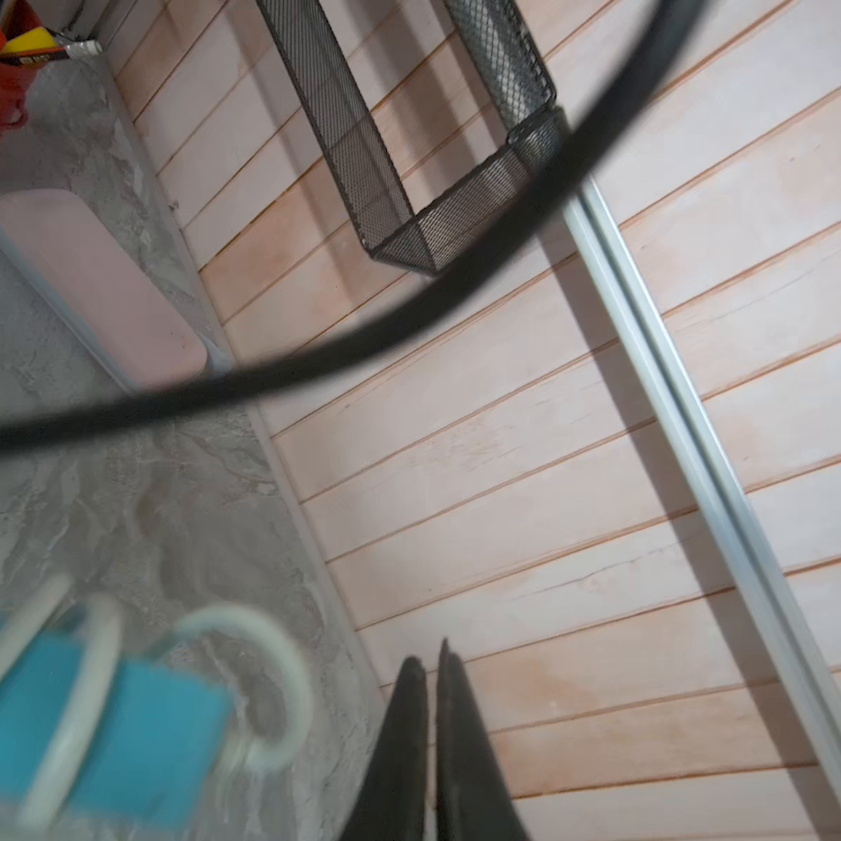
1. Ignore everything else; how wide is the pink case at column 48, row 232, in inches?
~3 inches
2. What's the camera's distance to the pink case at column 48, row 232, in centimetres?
~35 centimetres
